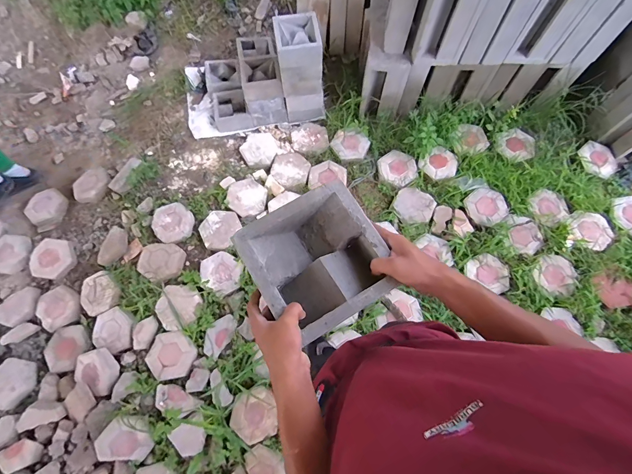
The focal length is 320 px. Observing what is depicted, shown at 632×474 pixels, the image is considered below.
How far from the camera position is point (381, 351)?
1.416 ft

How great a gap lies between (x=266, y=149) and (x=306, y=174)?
26.7 centimetres

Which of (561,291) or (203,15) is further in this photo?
(203,15)

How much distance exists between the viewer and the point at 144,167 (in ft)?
5.727

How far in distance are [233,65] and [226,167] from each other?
0.659 m

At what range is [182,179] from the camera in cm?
175.0

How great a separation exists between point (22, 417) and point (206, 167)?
140.5 cm

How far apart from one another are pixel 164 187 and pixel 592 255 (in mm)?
2186

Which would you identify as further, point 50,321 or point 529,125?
point 529,125

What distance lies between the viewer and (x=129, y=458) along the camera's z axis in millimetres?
1312

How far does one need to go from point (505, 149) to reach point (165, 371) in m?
2.043

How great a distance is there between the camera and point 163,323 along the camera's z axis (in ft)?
4.880

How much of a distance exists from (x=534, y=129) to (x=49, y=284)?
2684mm

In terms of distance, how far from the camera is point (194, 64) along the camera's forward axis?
6.706 feet

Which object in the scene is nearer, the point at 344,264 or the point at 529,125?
the point at 344,264

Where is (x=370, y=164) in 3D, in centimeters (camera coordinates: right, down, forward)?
(29.8, -39.4, 176.2)

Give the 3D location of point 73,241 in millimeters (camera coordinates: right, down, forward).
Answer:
(-1276, 23, 1697)

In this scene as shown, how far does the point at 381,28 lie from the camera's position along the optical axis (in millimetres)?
1505

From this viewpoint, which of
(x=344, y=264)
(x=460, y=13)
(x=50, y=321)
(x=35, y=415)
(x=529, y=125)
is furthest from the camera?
(x=529, y=125)

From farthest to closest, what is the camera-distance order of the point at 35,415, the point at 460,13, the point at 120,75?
the point at 120,75 > the point at 35,415 > the point at 460,13

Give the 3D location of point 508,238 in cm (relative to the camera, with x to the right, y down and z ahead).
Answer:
(94.5, 0.7, 159.3)

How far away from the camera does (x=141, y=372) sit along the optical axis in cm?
144.4

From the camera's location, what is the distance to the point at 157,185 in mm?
1719
